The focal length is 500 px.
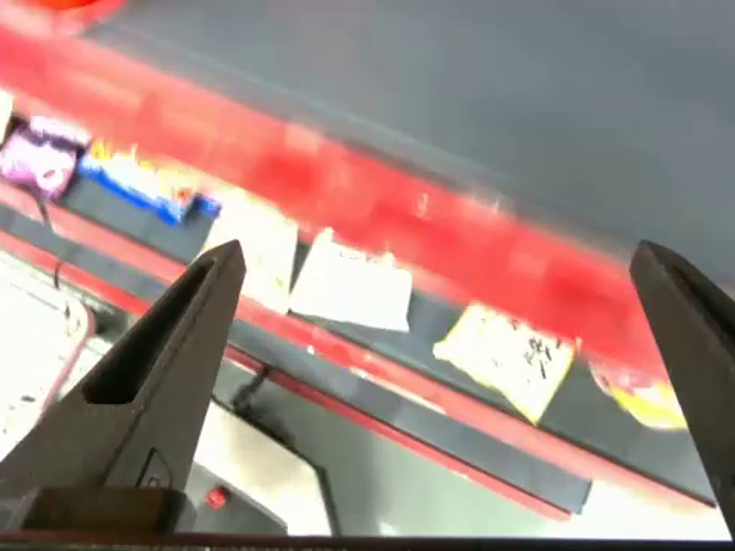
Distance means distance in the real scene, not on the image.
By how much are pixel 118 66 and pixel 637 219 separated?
19.6 cm

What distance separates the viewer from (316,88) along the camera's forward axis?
183mm

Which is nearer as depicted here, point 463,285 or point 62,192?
point 463,285

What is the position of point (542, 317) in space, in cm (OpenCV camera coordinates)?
(6.1, 1.5, 17.3)

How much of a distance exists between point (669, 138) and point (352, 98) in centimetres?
11.3

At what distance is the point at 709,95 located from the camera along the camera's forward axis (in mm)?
178

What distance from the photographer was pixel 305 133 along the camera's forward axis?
0.18 metres

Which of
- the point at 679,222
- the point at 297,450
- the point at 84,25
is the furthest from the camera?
the point at 297,450

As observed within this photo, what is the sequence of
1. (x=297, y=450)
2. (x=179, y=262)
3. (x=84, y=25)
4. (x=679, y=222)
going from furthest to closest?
(x=297, y=450), (x=179, y=262), (x=84, y=25), (x=679, y=222)

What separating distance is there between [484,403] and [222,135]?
462 mm

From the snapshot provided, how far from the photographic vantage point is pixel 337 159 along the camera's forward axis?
176 millimetres

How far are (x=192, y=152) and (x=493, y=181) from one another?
11.9 centimetres

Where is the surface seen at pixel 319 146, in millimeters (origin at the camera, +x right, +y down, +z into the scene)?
(-17, -45, 177)

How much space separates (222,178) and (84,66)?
7.0cm

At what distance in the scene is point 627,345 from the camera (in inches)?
6.52

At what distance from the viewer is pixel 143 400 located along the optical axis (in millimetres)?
81

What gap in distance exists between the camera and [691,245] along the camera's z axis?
6.12 inches

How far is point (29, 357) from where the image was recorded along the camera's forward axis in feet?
3.58

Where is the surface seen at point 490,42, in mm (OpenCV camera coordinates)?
(47, -89, 190)

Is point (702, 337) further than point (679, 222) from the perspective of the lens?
No

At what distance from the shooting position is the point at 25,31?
0.21 metres

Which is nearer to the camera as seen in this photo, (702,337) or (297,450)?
(702,337)

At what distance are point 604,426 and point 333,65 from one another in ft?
1.72
